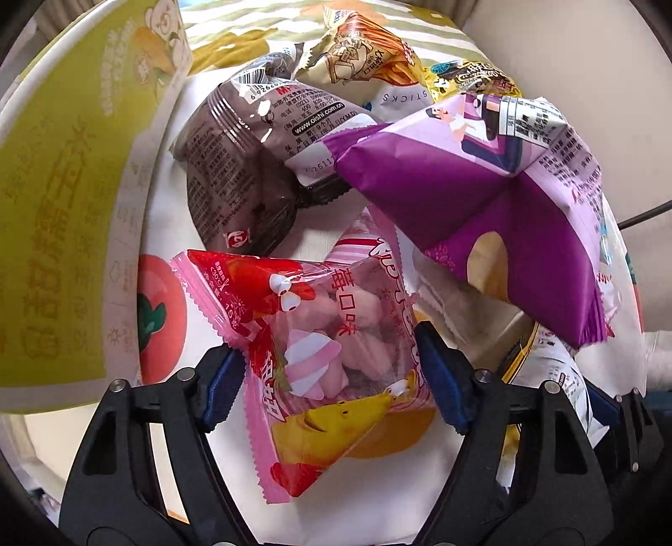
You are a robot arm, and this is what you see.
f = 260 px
Which is farther away in this picture, the surface at [151, 200] or the surface at [512, 152]? -> The surface at [151, 200].
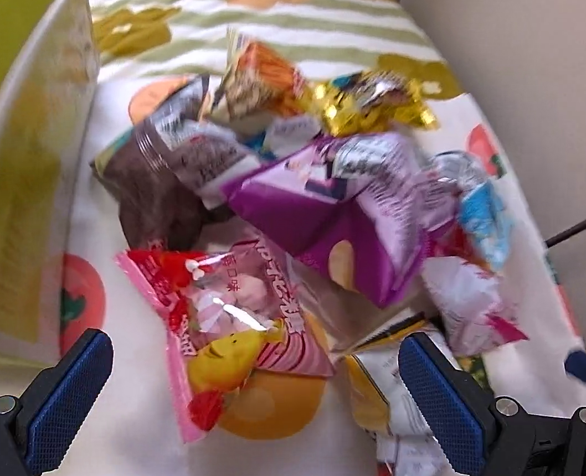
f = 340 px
Which is farther away in this picture, the surface at [394, 35] or the surface at [252, 403]? -> The surface at [394, 35].
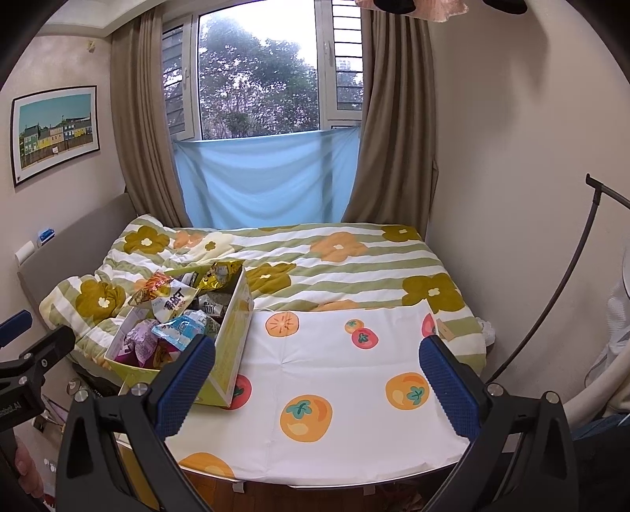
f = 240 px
Which is farther away in this picture, the surface at [398, 206] or the surface at [190, 292]? -> The surface at [398, 206].
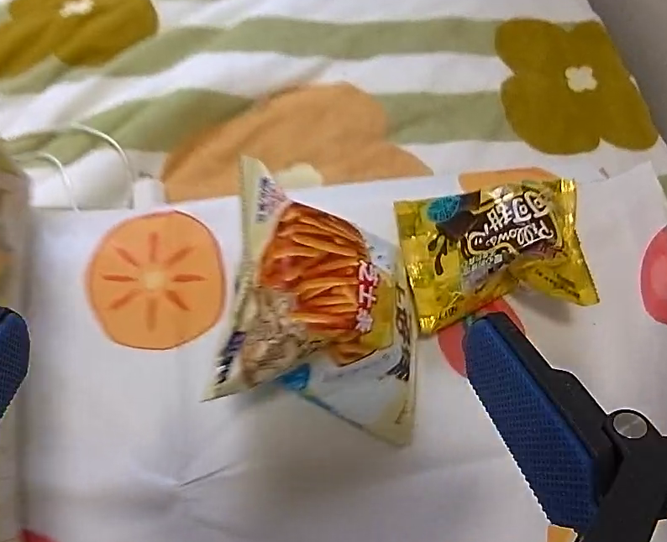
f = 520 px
Which is farther away in this picture, the surface at [136, 382] or the surface at [122, 71]? -> The surface at [122, 71].
